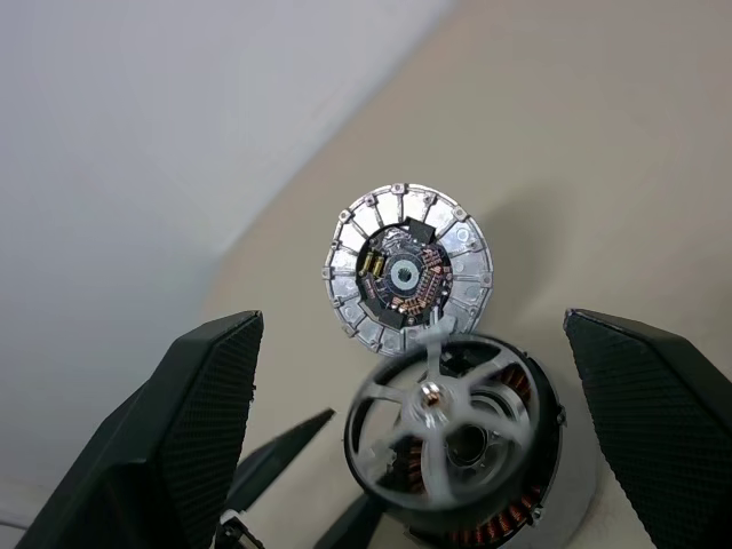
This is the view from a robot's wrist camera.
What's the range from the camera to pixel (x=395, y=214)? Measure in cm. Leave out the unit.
21.5
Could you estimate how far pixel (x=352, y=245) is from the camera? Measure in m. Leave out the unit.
0.230
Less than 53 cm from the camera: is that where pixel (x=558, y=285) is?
Yes
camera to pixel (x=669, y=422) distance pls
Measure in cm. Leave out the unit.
6.8
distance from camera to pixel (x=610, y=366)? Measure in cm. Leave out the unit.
8.5
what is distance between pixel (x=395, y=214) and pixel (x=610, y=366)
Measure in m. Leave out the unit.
0.142
